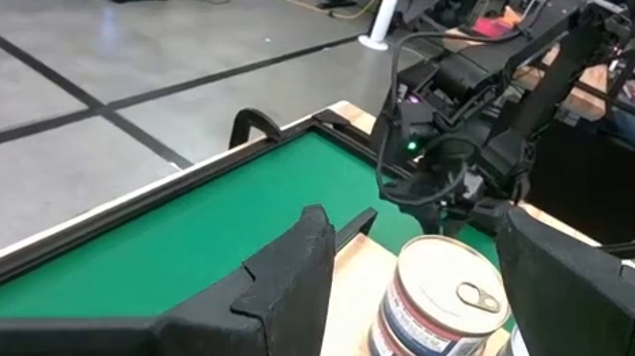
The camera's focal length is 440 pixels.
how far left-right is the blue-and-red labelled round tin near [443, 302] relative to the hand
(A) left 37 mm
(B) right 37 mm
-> B
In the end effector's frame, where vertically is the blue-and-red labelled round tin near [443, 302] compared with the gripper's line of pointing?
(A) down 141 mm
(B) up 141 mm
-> A
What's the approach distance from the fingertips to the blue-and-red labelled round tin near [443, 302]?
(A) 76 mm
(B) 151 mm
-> B
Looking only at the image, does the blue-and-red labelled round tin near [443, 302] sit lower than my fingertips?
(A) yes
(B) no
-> A
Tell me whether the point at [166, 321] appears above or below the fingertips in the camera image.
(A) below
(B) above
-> A
